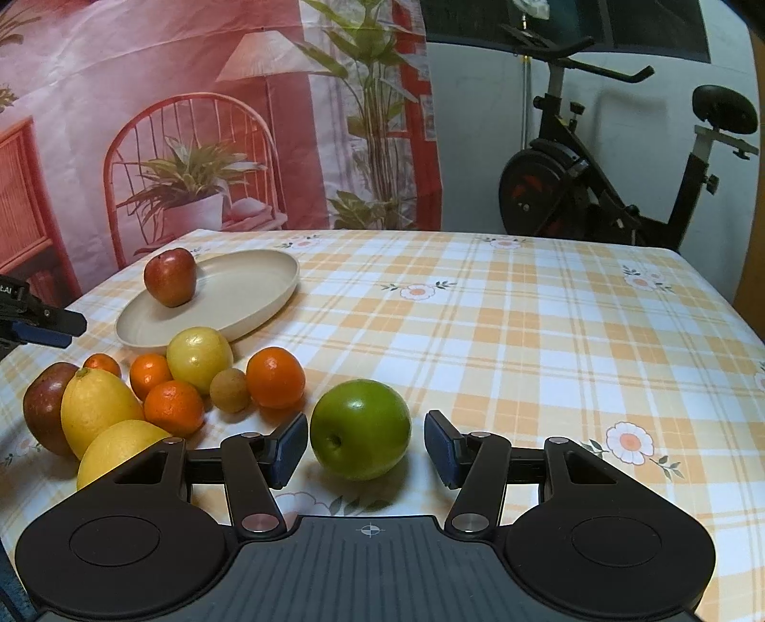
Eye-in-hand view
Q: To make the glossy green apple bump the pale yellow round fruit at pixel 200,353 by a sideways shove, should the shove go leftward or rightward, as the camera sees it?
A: leftward
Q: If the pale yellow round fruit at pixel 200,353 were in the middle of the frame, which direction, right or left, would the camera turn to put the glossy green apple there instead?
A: right
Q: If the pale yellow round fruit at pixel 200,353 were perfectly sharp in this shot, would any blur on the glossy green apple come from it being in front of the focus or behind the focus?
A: in front of the focus
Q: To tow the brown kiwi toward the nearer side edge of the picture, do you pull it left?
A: yes
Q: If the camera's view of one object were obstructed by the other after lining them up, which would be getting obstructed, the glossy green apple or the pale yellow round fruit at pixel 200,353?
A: the pale yellow round fruit
